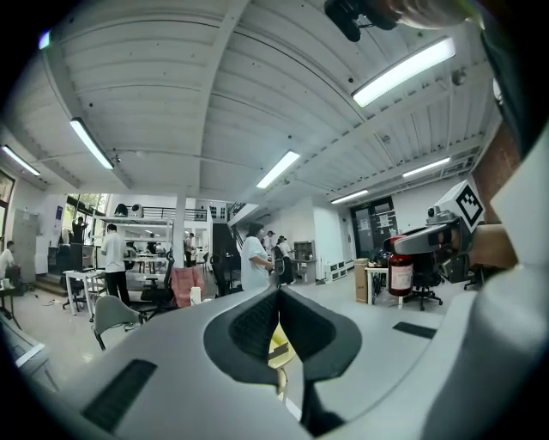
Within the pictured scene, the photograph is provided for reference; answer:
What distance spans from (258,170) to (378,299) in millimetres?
3649

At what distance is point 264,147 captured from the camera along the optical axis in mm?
2079

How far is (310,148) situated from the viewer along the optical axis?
214.2 centimetres

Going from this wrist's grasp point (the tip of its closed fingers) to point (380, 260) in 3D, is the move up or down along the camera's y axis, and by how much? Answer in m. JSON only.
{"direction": "down", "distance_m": 0.565}

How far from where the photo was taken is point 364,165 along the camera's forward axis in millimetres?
2610

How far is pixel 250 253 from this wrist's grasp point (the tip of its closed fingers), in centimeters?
151.0

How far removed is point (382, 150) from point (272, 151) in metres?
2.250

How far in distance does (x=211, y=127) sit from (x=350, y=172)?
315.0cm

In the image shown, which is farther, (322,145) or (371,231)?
(371,231)

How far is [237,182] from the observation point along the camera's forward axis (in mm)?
3220

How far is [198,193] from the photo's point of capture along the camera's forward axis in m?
3.198

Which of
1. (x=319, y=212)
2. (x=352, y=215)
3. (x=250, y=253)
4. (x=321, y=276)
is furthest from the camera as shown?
(x=352, y=215)

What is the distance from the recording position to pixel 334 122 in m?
1.553

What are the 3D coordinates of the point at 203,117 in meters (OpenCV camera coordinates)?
(-0.860, -1.217, 1.157)

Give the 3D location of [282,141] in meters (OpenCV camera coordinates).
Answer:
(0.088, -1.331, 1.959)

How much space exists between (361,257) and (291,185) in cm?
437.2

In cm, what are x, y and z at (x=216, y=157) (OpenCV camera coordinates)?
(-115.2, -121.0, 219.3)

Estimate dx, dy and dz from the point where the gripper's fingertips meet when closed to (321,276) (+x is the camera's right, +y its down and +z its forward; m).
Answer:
(1.341, 1.636, 3.603)

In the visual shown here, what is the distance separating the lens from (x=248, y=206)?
5.083 metres

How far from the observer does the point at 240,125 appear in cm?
158.0

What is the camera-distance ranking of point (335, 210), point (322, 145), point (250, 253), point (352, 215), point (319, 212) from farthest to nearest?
point (352, 215)
point (335, 210)
point (319, 212)
point (322, 145)
point (250, 253)

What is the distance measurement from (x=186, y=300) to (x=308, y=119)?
11.415 ft

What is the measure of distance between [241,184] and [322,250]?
3.096 metres

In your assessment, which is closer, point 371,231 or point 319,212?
point 319,212

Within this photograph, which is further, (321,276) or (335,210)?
(335,210)

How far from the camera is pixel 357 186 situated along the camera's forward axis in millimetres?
3533

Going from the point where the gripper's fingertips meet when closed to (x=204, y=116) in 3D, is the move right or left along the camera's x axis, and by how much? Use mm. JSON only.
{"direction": "left", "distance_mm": 853}
